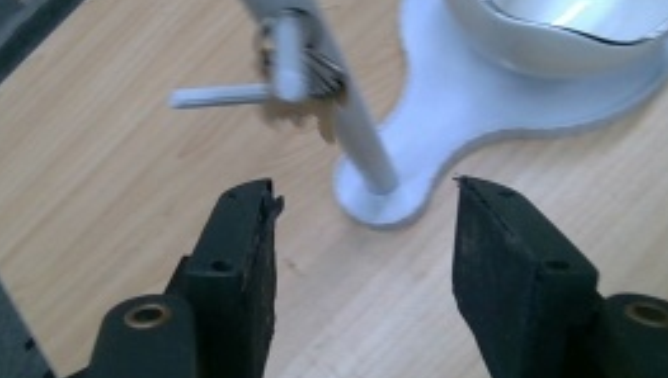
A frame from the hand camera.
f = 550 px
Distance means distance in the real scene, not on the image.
What's the straight distance from the spot at (570,79) over to the spot at (308,287)?
194 mm

Which is nearer to the camera, would you say: the spot at (648,262) or the spot at (232,8)?
the spot at (648,262)

What depth would a depth sensor at the camera report for the spot at (356,183)?
333 mm

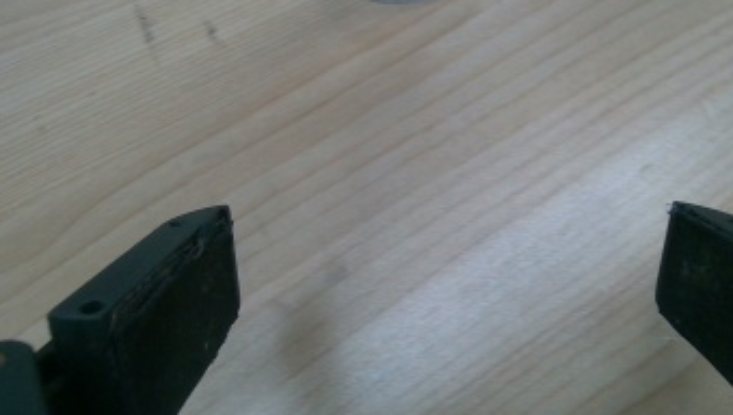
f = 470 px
What's the straight distance from the spot at (5,269) over to the spot at (455,111)?
135 mm

Which is nearer to the camera, would you say: the spot at (292,11) or the spot at (5,269)?
the spot at (5,269)

What depth would a depth sensor at the camera report for the spot at (258,256)?
127 mm

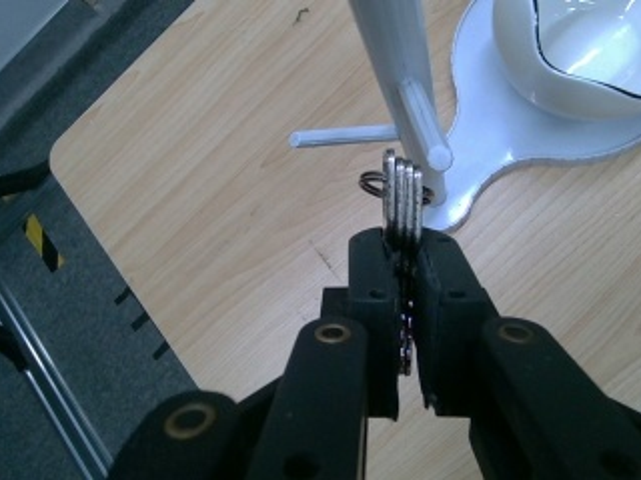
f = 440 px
What's the straight distance from the spot at (107,45) over to the spot at (633,315)?
1419 mm

Which is nearer to the camera, would you say: the spot at (633,315) or the spot at (169,387)?
the spot at (633,315)

What depth would a depth sensor at the camera report for the spot at (459,235)?
319 mm

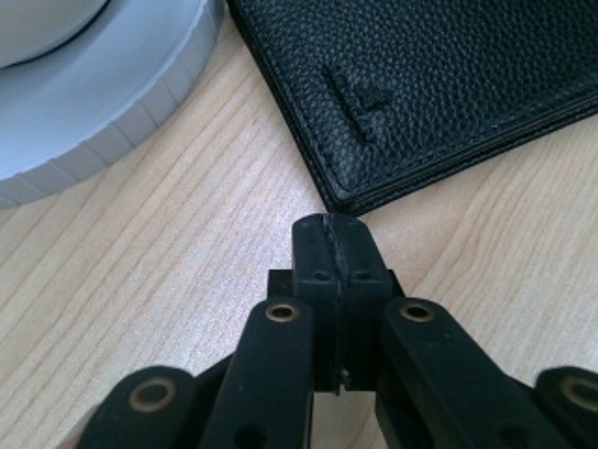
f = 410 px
What's the straight distance from the spot at (305,272) over to the spot at (499,51)?
96 mm

Which is nearer to the camera, would you say: the spot at (514,405) or the spot at (114,373)?
the spot at (514,405)

What depth would a depth sensor at the camera report for the spot at (352,191)?
112 mm

